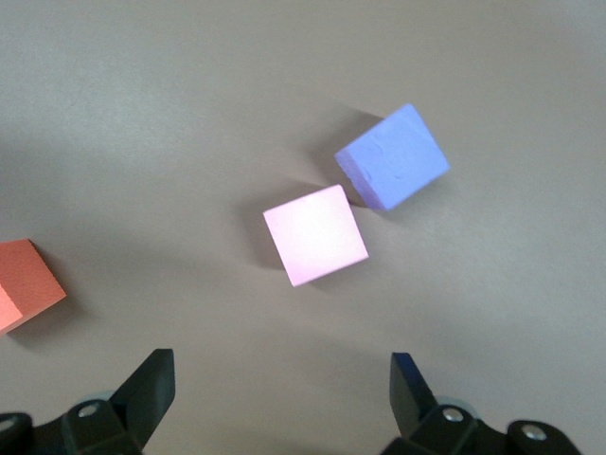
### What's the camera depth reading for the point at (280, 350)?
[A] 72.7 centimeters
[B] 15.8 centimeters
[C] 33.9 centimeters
C

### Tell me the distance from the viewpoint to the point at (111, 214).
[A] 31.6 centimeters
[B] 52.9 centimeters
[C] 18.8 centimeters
A

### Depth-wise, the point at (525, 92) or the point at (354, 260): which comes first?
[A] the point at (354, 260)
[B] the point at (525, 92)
A

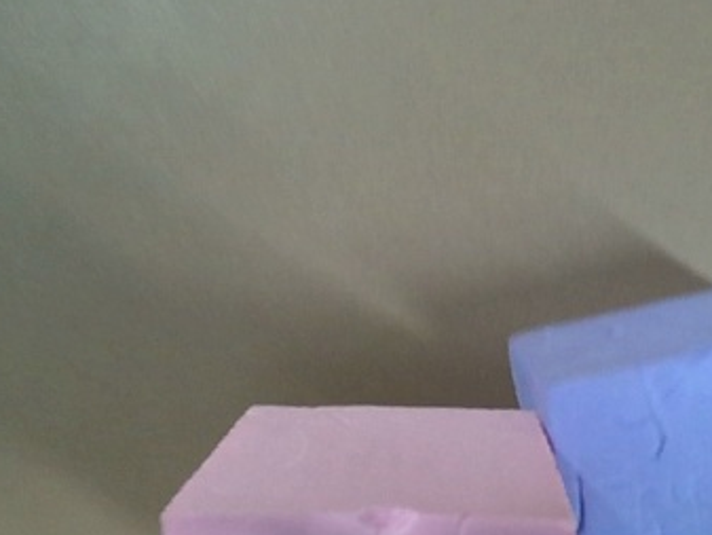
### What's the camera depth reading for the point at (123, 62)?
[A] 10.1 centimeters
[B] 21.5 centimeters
B

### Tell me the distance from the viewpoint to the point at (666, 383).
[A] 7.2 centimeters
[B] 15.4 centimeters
B

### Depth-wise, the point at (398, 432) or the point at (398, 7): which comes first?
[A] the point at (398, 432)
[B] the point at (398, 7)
A

